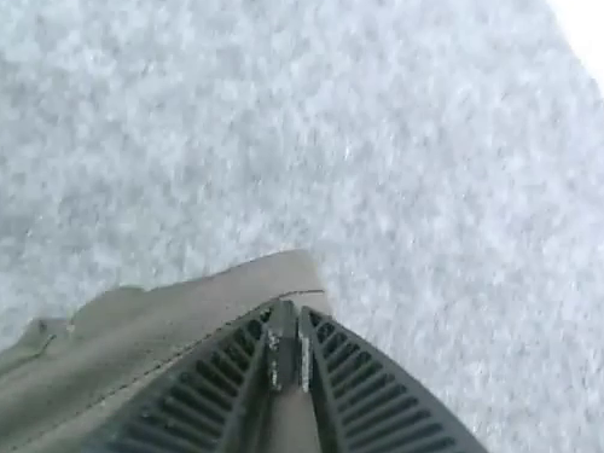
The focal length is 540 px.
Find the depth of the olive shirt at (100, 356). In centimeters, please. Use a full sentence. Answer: The distance between the lens and the olive shirt at (100, 356) is 14.5 centimeters.
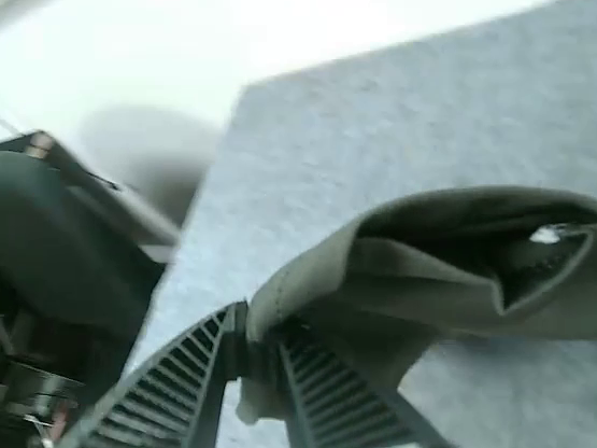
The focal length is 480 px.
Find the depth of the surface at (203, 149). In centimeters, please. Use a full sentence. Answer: The distance between the lens and the surface at (203, 149) is 94.8 centimeters.
